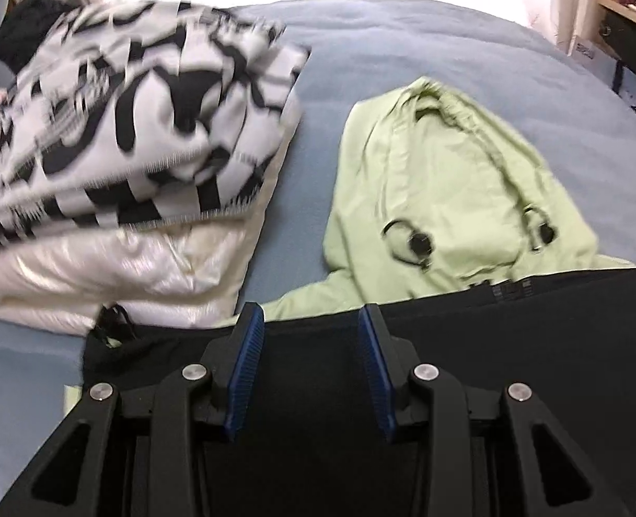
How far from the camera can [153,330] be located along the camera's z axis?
184 millimetres

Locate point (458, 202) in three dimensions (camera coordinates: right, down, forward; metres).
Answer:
(0.129, -0.050, 0.273)

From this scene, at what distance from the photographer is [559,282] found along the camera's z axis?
0.203 meters

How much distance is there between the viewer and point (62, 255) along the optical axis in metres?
0.157

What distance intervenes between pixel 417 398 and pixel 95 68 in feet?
0.971

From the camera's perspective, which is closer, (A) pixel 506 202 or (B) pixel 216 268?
(B) pixel 216 268

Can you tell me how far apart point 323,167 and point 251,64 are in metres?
0.128

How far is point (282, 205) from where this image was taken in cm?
28.0

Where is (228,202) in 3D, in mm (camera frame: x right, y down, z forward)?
(-53, -33, 185)

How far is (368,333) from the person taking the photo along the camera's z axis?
0.100 meters

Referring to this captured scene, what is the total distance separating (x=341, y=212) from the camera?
260 mm

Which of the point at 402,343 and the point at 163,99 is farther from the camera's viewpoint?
the point at 163,99

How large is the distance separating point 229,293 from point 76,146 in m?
0.140

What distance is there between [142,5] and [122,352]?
35.3 centimetres

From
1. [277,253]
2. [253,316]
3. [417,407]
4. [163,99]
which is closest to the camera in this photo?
[417,407]

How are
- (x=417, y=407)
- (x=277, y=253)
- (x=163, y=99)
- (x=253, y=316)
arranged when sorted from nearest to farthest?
1. (x=417, y=407)
2. (x=253, y=316)
3. (x=163, y=99)
4. (x=277, y=253)

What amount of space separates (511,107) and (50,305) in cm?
60.4

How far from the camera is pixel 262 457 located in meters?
0.142

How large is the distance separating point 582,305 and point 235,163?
26.8 centimetres

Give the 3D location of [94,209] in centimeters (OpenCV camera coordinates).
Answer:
(-13.1, -2.5, 15.5)

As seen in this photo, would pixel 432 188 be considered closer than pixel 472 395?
No

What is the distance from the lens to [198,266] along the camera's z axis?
0.190 m

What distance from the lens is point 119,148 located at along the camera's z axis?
0.144m
